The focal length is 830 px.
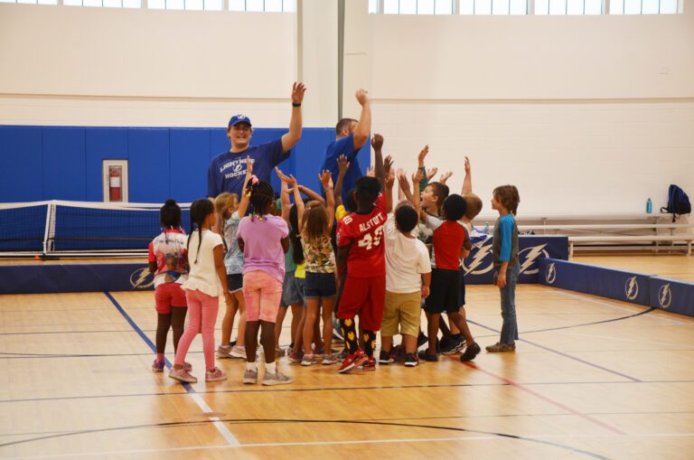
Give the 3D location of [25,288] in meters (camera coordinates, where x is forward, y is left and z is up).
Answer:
(12.66, 4.87, -0.89)

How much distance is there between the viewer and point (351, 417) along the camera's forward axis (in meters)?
5.60

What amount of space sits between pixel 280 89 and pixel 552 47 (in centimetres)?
649

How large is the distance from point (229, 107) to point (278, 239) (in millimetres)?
12974

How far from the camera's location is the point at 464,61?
19516 mm

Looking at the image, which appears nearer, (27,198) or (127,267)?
(127,267)

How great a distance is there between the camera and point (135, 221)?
1648 centimetres

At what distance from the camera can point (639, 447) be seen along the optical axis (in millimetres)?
4949

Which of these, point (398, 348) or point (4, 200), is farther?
point (4, 200)

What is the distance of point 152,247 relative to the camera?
689 centimetres

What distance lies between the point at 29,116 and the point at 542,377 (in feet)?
47.4

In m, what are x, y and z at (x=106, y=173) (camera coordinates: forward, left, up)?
(17.22, 4.97, 1.17)

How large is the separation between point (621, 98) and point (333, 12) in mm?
7433

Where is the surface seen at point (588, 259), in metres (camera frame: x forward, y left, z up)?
(18.20, -5.27, -0.65)

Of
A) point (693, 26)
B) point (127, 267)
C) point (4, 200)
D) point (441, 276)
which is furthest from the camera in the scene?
point (693, 26)

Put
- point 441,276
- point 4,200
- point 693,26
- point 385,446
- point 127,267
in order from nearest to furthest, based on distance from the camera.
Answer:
point 385,446, point 441,276, point 127,267, point 4,200, point 693,26

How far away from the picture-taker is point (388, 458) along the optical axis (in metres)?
4.68

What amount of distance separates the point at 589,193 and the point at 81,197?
11691mm

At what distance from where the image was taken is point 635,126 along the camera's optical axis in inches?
790

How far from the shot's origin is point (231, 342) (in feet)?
26.8

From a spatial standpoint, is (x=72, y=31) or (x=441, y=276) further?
(x=72, y=31)

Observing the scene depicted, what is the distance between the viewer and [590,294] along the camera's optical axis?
1273cm

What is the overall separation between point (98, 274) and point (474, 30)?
1090cm
